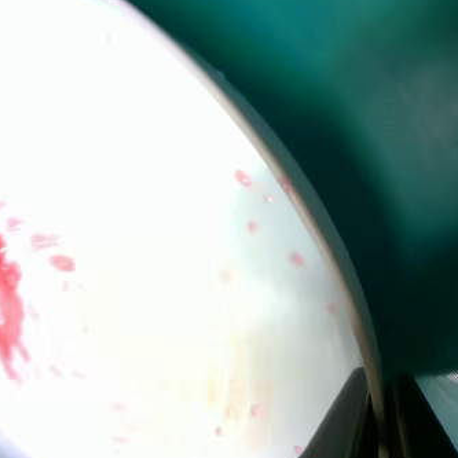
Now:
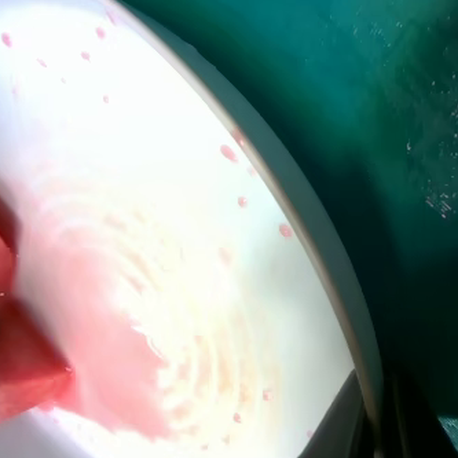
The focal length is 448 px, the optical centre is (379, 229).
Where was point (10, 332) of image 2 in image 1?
out of view
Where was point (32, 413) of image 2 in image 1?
out of view
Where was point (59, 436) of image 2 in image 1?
out of view
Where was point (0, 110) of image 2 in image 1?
out of view
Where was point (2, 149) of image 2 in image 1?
out of view
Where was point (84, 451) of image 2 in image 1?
out of view
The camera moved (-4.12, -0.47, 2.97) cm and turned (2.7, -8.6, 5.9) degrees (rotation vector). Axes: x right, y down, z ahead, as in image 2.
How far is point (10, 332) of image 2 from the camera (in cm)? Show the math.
Same point in image 1: out of view, so can't triangulate
Depth ≈ 15.2 cm
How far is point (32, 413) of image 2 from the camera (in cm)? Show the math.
Same point in image 1: out of view, so can't triangulate
Depth ≈ 17.3 cm
